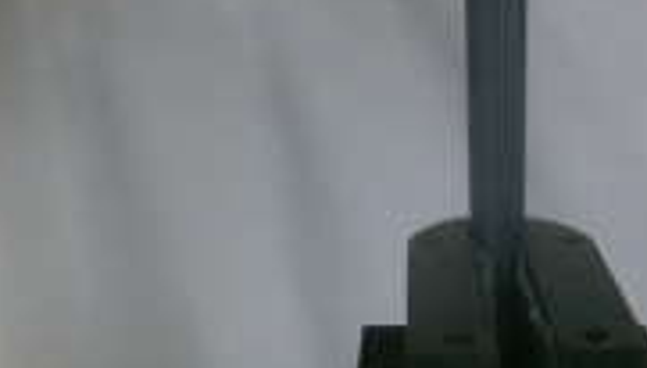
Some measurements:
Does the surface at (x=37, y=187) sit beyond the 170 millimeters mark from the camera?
Yes.

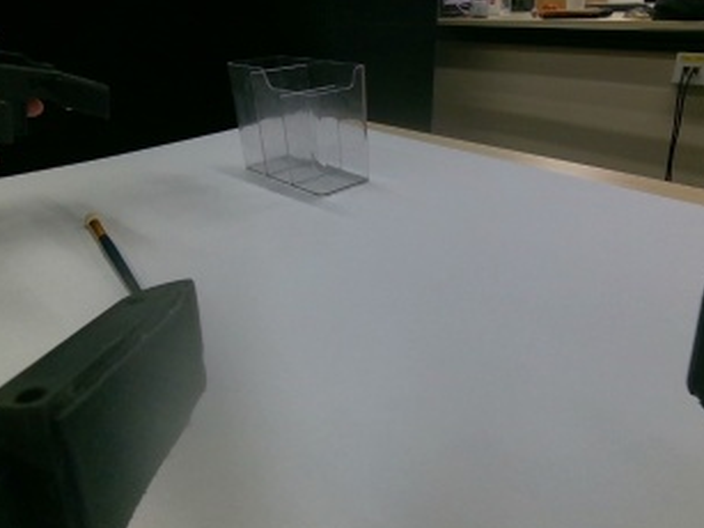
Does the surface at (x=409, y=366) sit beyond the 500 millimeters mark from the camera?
No.

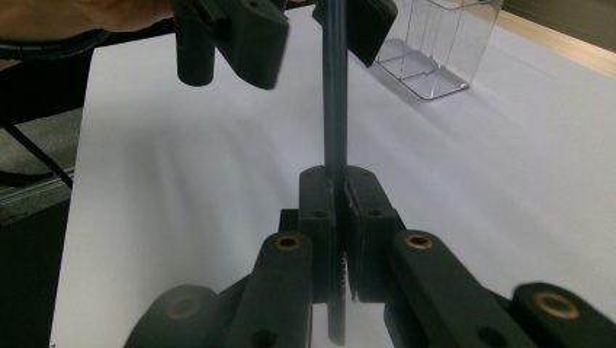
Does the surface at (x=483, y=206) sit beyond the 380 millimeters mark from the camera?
No.

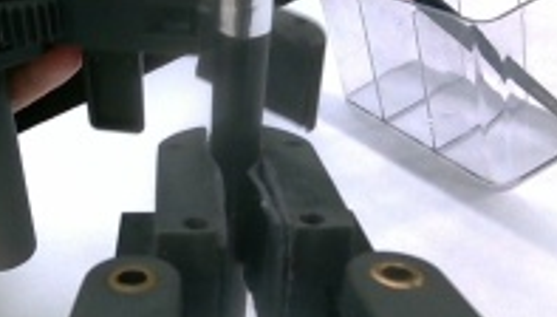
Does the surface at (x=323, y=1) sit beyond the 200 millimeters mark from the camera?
Yes.

